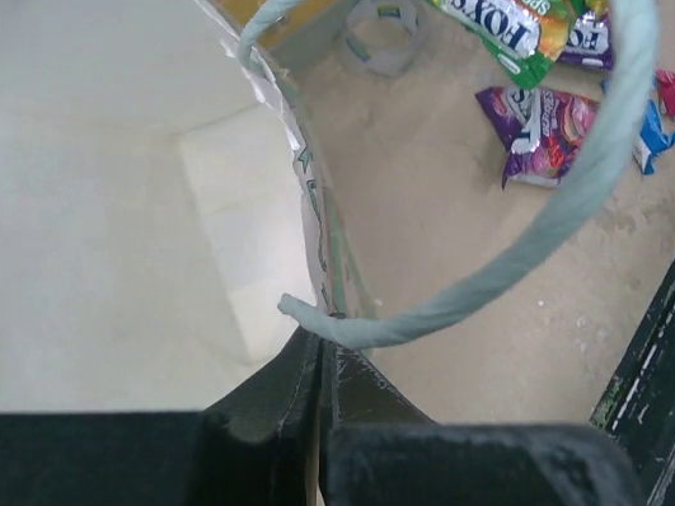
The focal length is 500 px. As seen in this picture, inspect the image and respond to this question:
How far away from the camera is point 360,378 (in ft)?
0.31

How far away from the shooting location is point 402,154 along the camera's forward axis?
1.702 ft

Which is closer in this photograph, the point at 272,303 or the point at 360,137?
the point at 272,303

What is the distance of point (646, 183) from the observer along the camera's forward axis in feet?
1.74

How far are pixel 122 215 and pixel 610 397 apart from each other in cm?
46.5

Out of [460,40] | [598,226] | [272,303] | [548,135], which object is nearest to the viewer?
[272,303]

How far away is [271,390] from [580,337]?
0.48m

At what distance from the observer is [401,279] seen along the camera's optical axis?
0.49 m

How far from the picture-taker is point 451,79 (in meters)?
0.54

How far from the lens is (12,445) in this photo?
34mm

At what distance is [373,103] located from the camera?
20.87 inches

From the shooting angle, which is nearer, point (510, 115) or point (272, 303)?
point (272, 303)

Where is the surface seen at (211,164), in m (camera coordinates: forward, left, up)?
(0.347, 0.088, 0.062)

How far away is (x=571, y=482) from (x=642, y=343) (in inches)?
21.66

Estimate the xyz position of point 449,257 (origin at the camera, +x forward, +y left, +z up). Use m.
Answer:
(0.497, -0.113, -0.004)

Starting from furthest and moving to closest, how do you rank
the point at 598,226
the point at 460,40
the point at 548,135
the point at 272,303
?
the point at 460,40
the point at 598,226
the point at 548,135
the point at 272,303

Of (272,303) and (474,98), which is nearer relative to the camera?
(272,303)

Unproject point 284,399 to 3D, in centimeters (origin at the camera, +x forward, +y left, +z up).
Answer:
(8.5, 0.9, -2.5)

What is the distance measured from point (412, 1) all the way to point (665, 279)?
39.9 centimetres

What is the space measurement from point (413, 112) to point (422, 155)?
0.05 metres

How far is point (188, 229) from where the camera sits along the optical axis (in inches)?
13.85

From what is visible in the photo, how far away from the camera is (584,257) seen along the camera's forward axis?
50.7cm

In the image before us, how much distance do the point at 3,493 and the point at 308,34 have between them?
480 millimetres
